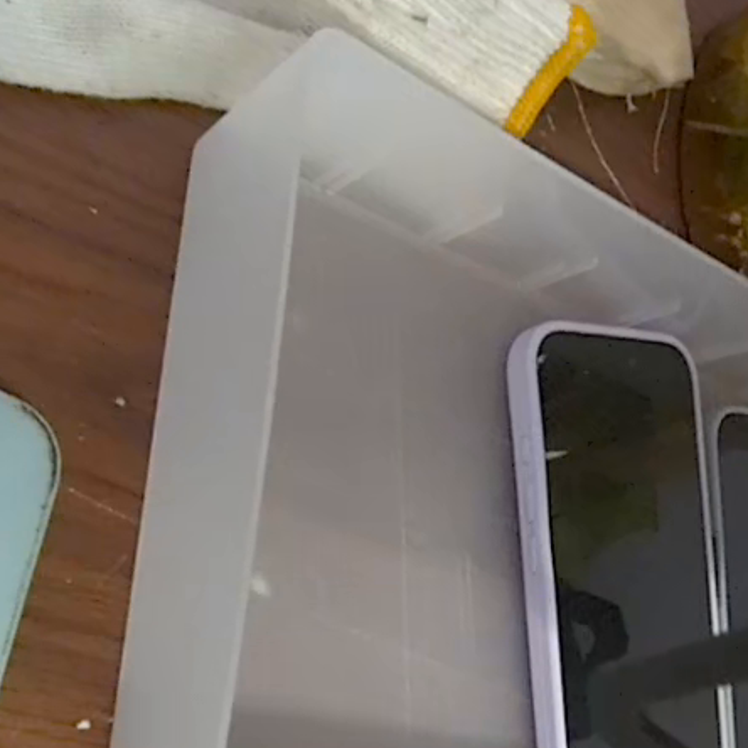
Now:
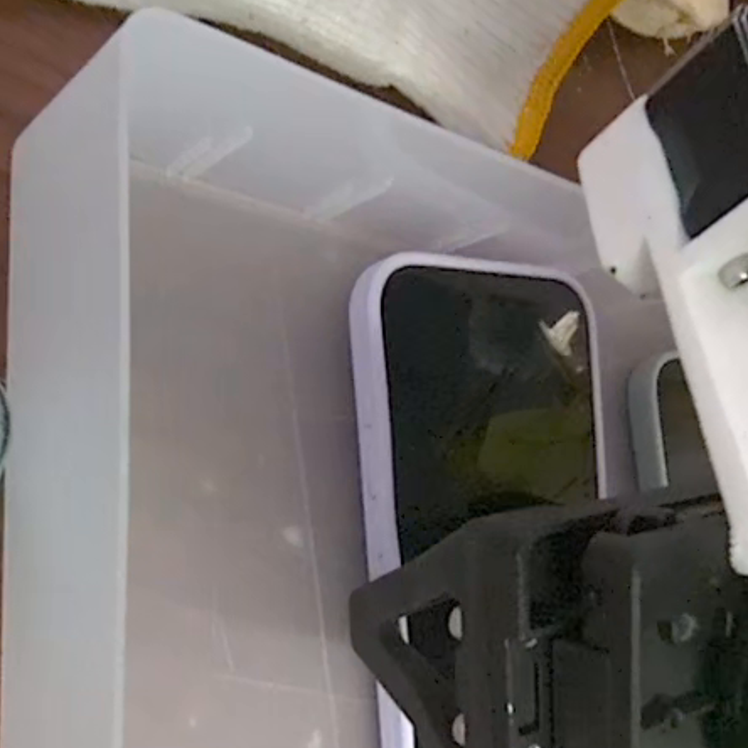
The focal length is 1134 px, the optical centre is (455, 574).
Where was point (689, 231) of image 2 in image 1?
moved
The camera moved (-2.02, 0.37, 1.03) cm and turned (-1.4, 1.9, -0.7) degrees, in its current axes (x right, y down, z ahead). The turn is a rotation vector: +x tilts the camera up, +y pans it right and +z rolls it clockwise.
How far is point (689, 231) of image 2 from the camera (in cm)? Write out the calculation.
In image 1: it moved, so can't triangulate
Depth by eye ≈ 20.3 cm
